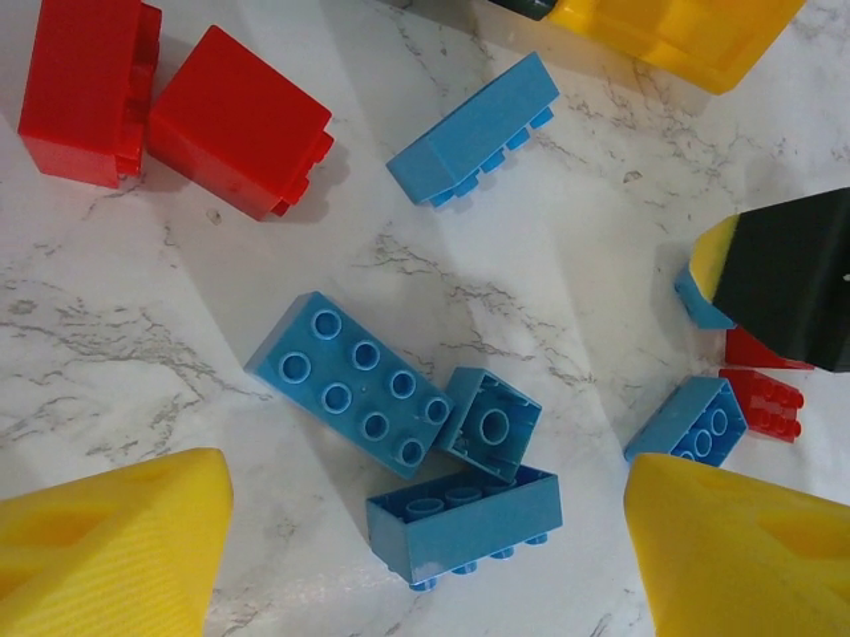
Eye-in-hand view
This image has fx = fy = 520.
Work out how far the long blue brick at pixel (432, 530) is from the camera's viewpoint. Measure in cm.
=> 16
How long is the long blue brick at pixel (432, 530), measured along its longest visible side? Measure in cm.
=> 7
